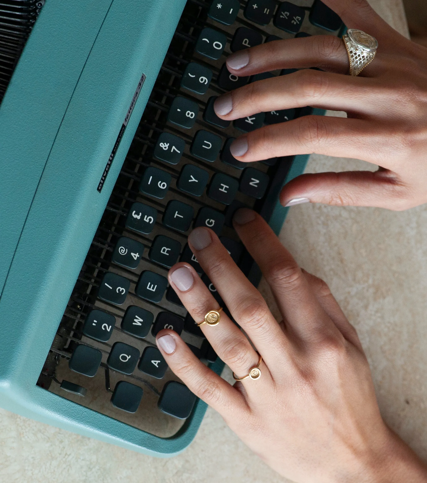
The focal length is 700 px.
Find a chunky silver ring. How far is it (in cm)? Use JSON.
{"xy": [359, 49], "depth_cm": 34.7}
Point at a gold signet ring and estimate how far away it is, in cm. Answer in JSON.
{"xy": [252, 373], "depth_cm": 34.8}
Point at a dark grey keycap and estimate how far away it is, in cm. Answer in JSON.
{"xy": [176, 400], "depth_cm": 36.8}
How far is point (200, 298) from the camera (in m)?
0.348
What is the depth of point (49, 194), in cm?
31.7
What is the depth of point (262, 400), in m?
0.355
